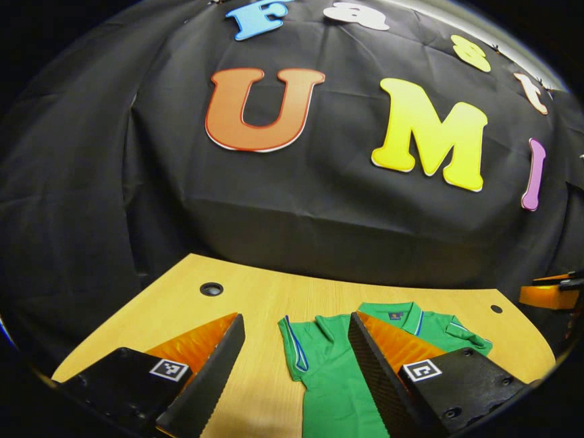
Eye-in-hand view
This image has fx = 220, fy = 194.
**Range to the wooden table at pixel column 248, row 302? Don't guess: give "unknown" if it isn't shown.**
15.3 inches

